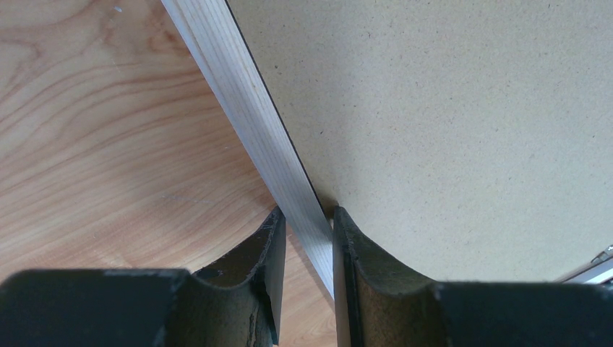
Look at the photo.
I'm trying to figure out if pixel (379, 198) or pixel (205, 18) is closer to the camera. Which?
pixel (205, 18)
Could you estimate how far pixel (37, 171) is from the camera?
11.0 centimeters
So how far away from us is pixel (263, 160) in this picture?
12.3 centimeters
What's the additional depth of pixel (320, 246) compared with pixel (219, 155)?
2.7 centimeters
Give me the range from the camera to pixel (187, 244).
14.7 centimeters
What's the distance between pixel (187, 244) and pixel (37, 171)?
6.4 centimeters
